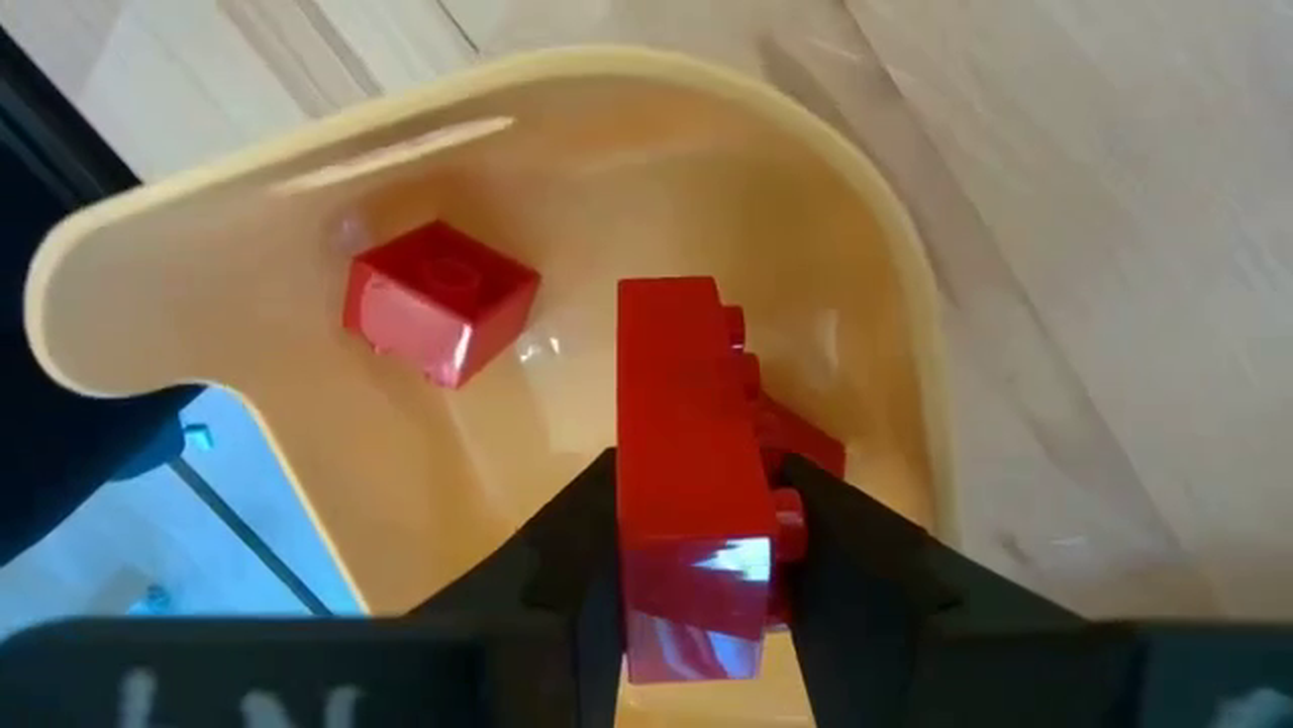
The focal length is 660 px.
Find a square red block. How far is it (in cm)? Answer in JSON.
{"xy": [439, 300], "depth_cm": 13.4}
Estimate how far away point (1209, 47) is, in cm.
10.8
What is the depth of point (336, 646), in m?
0.035
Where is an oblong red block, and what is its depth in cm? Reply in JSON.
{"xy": [683, 385], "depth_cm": 9.9}
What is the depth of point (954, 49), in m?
0.119
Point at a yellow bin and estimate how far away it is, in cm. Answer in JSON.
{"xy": [182, 263], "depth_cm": 11.3}
